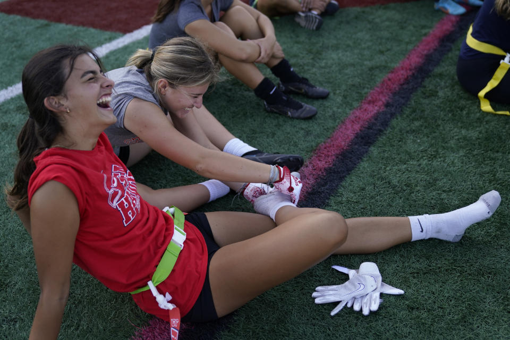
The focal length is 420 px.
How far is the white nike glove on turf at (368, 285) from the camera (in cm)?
168.2
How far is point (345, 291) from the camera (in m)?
1.678
